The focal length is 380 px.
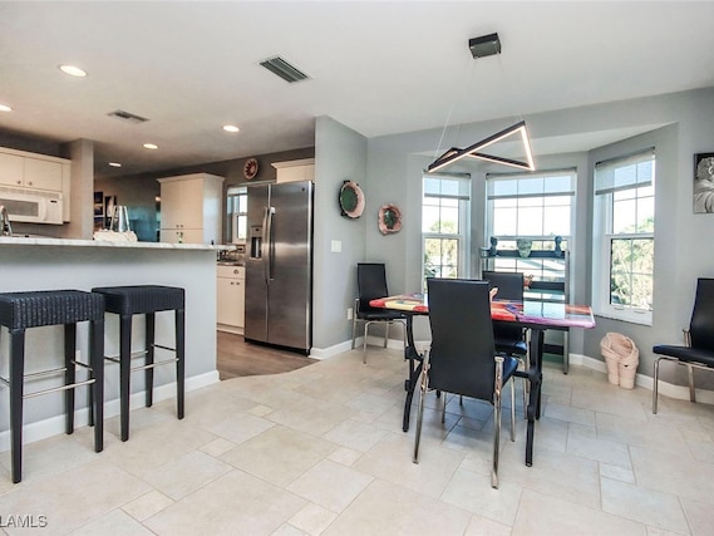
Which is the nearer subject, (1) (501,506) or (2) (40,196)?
(1) (501,506)

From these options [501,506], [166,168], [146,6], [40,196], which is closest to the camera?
[501,506]

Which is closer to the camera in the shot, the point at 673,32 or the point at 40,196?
the point at 673,32

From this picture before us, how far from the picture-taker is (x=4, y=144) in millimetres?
4780

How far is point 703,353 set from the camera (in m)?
2.56

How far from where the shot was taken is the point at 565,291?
383 cm

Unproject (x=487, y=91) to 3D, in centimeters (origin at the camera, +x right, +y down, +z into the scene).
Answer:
(108, -147, 315)

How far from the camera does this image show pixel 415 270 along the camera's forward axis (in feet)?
14.3

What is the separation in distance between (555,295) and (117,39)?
4218 millimetres

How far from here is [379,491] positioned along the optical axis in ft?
5.69

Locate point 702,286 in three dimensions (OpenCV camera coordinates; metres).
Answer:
(2.61, 0.14, 2.85)

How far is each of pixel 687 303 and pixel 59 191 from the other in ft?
22.5

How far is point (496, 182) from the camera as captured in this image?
173 inches

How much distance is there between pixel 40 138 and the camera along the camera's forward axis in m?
4.89

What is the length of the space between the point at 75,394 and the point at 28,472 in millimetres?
534

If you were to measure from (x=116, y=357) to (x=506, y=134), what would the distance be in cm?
288

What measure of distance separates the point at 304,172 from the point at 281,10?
2.52 m

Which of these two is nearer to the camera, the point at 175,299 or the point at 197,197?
the point at 175,299

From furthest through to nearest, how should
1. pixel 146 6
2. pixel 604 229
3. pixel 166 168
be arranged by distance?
pixel 166 168, pixel 604 229, pixel 146 6

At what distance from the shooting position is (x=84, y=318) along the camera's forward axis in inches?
75.2

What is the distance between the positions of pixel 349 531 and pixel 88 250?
2157 mm

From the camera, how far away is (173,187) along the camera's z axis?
5.97 metres

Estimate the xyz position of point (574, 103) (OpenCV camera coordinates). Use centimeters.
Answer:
(192, -145, 334)
